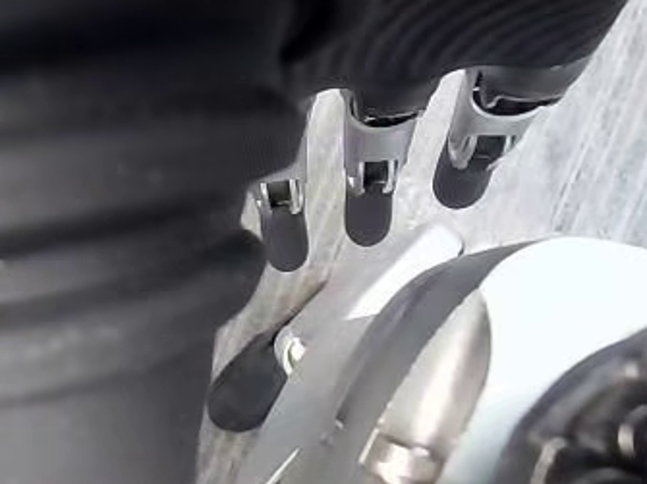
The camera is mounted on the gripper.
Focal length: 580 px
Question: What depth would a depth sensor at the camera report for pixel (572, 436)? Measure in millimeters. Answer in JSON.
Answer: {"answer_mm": 159}

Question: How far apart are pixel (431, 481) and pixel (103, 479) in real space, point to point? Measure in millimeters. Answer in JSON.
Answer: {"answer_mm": 138}

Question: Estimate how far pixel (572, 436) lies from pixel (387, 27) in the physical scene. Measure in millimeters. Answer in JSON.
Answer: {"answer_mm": 119}

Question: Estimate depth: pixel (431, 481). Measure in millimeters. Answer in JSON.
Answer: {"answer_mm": 175}

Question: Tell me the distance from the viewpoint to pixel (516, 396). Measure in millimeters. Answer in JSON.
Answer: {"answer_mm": 180}

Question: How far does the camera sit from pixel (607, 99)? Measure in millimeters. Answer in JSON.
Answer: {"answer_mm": 684}

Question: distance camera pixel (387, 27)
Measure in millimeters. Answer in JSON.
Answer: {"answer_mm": 93}

